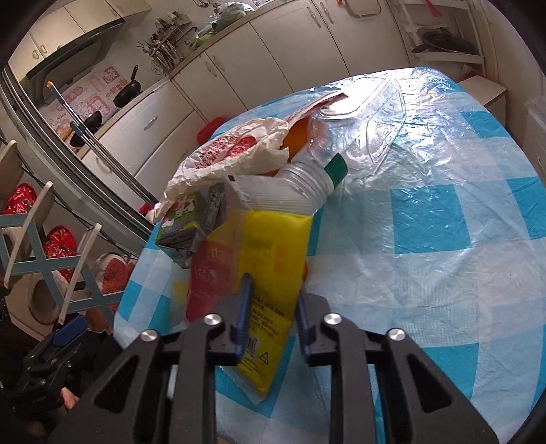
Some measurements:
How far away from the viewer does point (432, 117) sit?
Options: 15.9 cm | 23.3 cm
15.9 cm
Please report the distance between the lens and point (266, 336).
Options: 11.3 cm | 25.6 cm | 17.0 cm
11.3 cm
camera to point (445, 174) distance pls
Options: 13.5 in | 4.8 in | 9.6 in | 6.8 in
4.8 in
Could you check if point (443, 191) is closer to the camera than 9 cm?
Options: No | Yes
No
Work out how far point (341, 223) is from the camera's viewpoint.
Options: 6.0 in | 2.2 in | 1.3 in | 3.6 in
6.0 in
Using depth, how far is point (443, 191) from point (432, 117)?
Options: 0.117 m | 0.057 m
0.117 m
